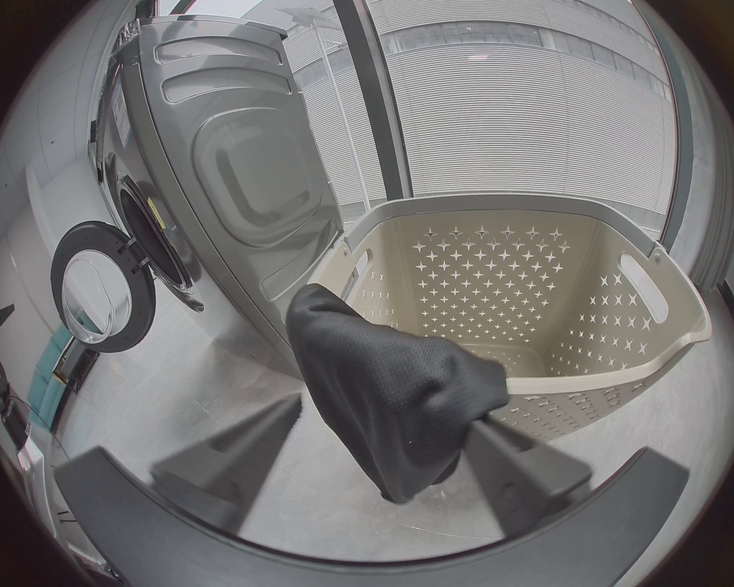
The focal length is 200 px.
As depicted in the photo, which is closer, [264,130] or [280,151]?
[264,130]

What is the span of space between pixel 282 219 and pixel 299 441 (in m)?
0.47

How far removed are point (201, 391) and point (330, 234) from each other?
2.270ft

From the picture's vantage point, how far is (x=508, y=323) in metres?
0.35

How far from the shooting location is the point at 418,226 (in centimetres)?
29.4

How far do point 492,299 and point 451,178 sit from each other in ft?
2.03

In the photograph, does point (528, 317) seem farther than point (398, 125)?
No

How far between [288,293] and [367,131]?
67.6 cm

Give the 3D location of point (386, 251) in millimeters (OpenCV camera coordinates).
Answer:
(29, -66, 311)

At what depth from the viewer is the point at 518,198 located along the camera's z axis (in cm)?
21.9

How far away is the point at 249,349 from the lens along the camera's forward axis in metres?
0.46

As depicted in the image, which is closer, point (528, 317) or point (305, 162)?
point (528, 317)

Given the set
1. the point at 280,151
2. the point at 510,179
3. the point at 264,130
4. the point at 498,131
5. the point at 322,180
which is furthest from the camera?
the point at 510,179

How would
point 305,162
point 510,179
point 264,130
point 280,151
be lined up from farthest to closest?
point 510,179
point 305,162
point 280,151
point 264,130

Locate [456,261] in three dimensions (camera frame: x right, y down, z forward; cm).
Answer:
(14.6, -5.2, 31.2)

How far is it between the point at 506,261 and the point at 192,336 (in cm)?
122.9

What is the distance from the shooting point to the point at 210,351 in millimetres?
664

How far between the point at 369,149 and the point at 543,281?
74.4 centimetres

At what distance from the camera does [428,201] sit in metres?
0.27

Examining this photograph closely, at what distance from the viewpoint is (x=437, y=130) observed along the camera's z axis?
599 millimetres

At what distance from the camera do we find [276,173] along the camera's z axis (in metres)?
0.33

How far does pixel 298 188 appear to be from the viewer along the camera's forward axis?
388mm

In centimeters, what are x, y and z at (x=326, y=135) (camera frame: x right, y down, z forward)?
(-17.5, -66.3, 69.4)
